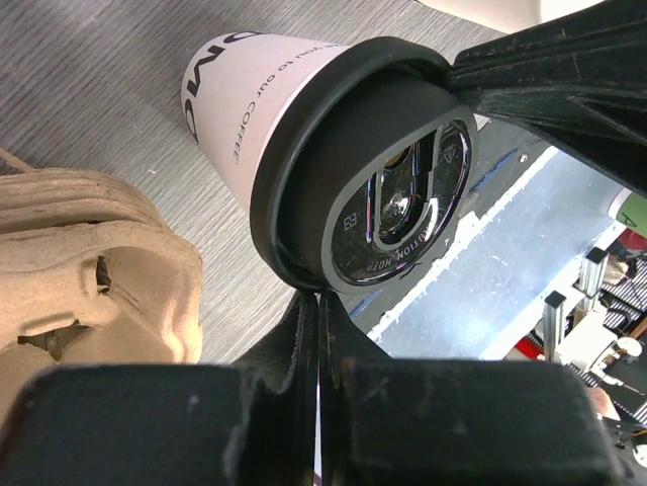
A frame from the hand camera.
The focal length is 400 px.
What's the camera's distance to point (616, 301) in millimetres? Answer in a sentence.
Point (616, 301) sits about 2108 millimeters away.
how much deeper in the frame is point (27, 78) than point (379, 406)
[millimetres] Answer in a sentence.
Point (27, 78) is 122 millimeters farther back.
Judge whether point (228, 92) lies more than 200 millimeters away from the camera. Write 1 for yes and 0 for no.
0
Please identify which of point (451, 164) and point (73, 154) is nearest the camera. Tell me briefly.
Should be point (451, 164).
